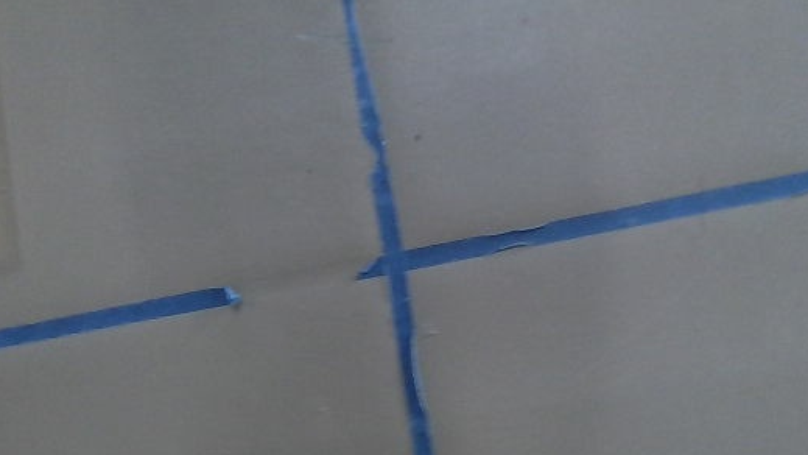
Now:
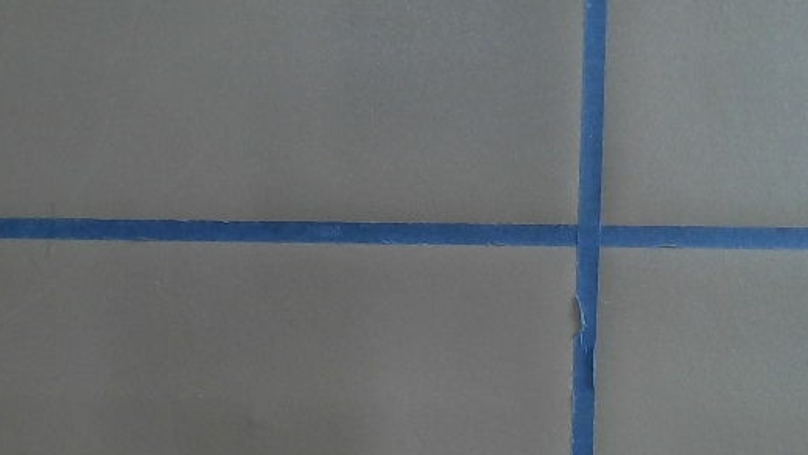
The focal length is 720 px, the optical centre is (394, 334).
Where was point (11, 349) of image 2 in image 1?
[683, 334]
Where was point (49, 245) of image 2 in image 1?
[703, 220]
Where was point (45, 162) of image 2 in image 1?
[684, 137]
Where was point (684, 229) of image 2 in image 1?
out of view
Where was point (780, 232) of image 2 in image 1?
out of view
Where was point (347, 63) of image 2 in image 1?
out of view
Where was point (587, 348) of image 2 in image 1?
out of view
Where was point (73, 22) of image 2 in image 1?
out of view
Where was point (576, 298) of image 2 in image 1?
out of view
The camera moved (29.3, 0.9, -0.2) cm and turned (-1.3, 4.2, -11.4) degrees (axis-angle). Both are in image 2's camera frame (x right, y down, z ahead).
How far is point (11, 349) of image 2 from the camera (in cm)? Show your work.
Match in image 1: (683, 334)
Lens distortion: small
With the camera's turn undone = (683, 334) rotated by (1.3, -4.2, 11.4) degrees = (620, 368)
Shift in x = 620 − 11 = 609 px
Pixels from centre = 620 − 394 = 226 px
Depth = (focal length × move right − pixels from centre × move ahead) / shift = (720 × 29.3 − 226 × (-0.2)) / 609 = (21096 − (-45.2)) / 609 = 21141.2 / 609 = 34.7 cm
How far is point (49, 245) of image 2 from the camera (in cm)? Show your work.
Match in image 1: (703, 220)
Lens distortion: small
With the camera's turn undone = (703, 220) rotated by (1.3, -4.2, 11.4) degrees = (661, 263)
Shift in x = 661 − 49 = 612 px
Pixels from centre = 661 − 394 = 267 px
Depth = (focal length × move right − pixels from centre × move ahead) / shift = (720 × 29.3 − 267 × (-0.2)) / 612 = (21096 − (-53.4)) / 612 = 21149.4 / 612 = 34.6 cm
